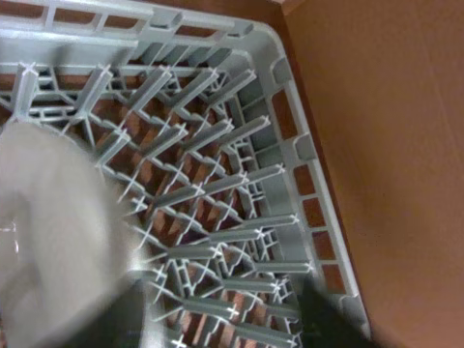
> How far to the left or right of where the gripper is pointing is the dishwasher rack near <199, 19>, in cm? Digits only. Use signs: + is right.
-1.9
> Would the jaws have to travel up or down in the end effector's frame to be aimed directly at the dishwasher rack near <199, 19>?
up
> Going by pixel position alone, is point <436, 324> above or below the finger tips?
below
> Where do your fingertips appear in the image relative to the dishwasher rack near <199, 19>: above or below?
below
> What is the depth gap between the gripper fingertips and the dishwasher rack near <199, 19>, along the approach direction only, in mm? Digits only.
285
